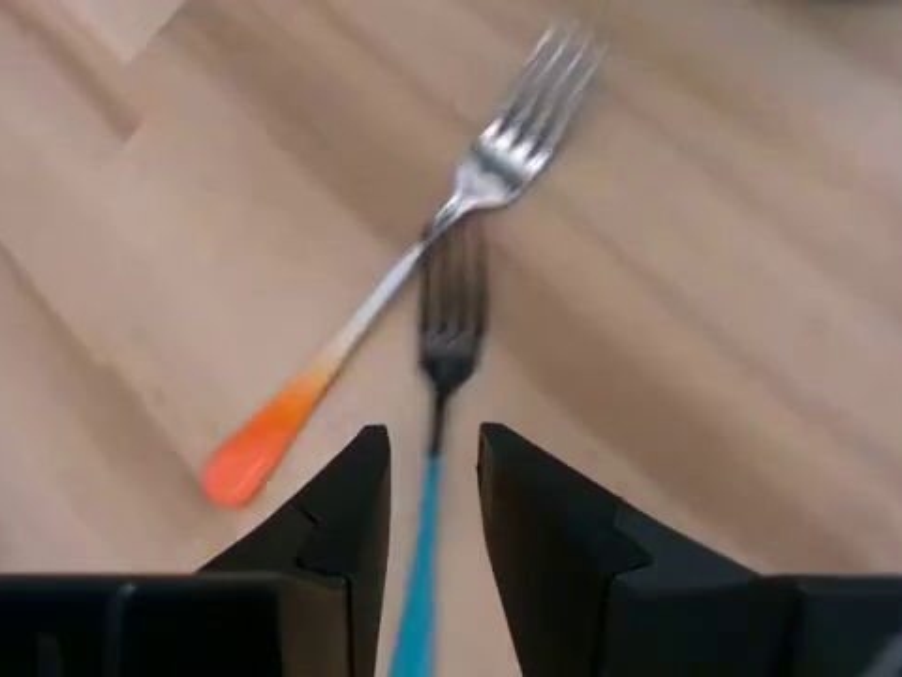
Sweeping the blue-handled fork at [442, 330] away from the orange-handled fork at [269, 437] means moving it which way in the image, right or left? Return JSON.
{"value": "right"}
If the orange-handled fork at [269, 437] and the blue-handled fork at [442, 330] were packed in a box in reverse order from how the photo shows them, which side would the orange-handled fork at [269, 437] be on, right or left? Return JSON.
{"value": "right"}
